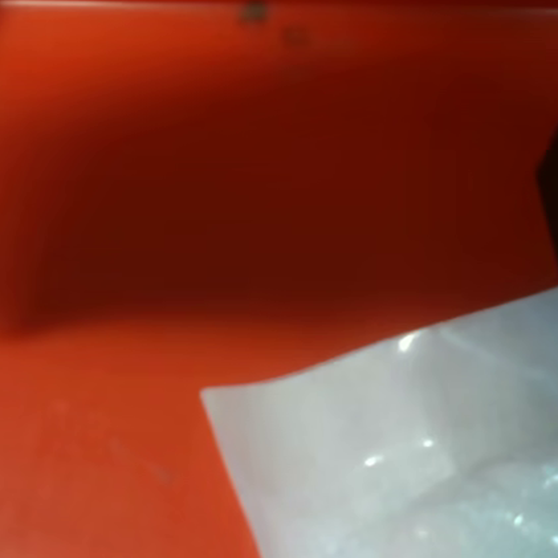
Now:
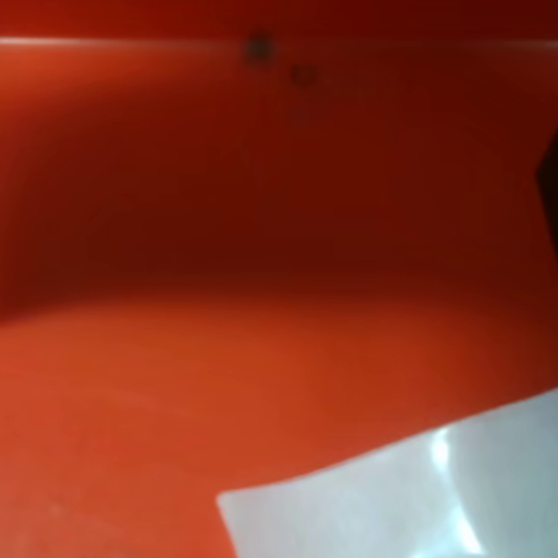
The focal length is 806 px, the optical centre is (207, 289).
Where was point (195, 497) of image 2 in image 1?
[184, 394]
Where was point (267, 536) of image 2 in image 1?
[245, 423]
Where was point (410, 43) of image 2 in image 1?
[397, 7]
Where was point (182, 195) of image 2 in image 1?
[181, 140]
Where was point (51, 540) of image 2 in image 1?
[55, 427]
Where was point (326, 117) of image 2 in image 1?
[316, 72]
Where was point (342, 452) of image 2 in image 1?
[316, 359]
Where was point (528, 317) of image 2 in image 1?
[490, 247]
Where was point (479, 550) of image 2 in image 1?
[432, 438]
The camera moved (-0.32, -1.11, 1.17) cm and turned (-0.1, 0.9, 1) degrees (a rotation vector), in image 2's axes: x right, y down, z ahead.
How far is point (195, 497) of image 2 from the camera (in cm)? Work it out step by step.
In image 1: (184, 394)
Lens distortion: small
Corrected for the turn = (184, 394) rotated by (0.1, -0.9, -1) degrees = (173, 393)
Disparity in y = 393 - 497 = -104 px
Pixels from centre = 393 - 289 = 104 px
Depth = (focal length × move down - pixels from centre × move ahead) / disparity = (806 × (-1.11) - 104 × 1.17) / (-104) = (-894.66 - 121.68) / (-104) = -1016.34 / (-104) = 9.8 cm
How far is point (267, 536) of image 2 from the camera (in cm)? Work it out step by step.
In image 1: (245, 423)
Lens distortion: small
Corrected for the turn = (245, 423) rotated by (0.1, -0.9, -1) degrees = (235, 421)
Disparity in y = 421 - 536 = -115 px
Pixels from centre = 421 - 289 = 132 px
Depth = (focal length × move down - pixels from centre × move ahead) / disparity = (806 × (-1.11) - 132 × 1.17) / (-115) = (-894.66 - 154.44) / (-115) = -1049.1 / (-115) = 9.1 cm
